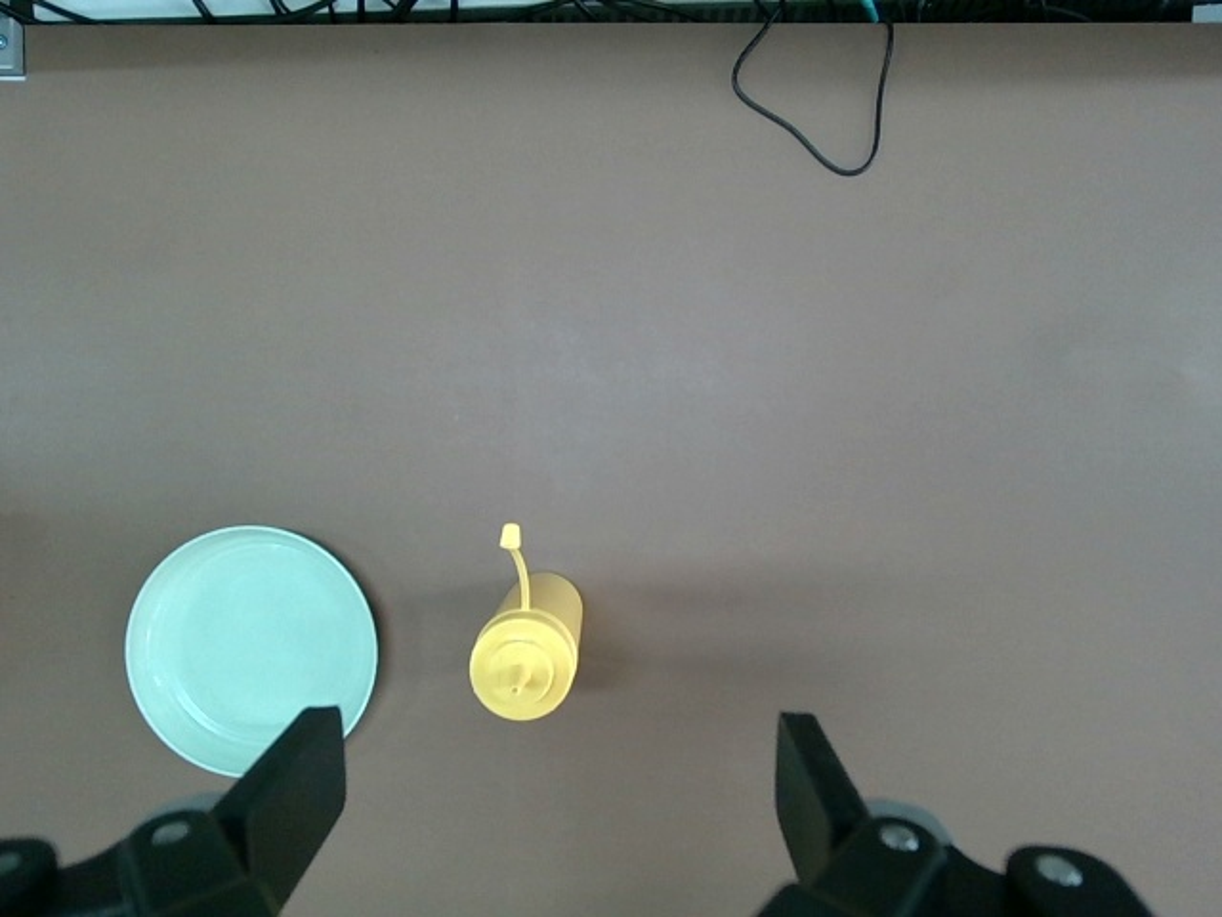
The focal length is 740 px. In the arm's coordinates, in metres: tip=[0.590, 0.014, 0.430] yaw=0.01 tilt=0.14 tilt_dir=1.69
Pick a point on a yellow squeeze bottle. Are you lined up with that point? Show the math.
Yellow squeeze bottle: pixel (524, 658)
Where the gripper would land: (606, 548)
Offset right in the image ~ -0.044 m
Offset up in the image ~ -0.047 m
Image right, in the arm's axes = (cos(yaw), sin(yaw)) = (cos(0.01), sin(0.01)) = (1.000, 0.010)
Image up, in the arm's axes = (-sin(yaw), cos(yaw)) = (-0.010, 1.000)
Move = offset right * image right + offset up * image up = -0.044 * (1.000, 0.010) + (-0.047) * (-0.010, 1.000) = (-0.044, -0.047) m
New position = tip + move = (0.590, 0.014) + (-0.044, -0.047) = (0.546, -0.033) m
Distance to move = sqrt((-0.044)**2 + (-0.047)**2) = 0.064 m
Lined up (within 0.02 m)? 0.064 >= 0.02, so no
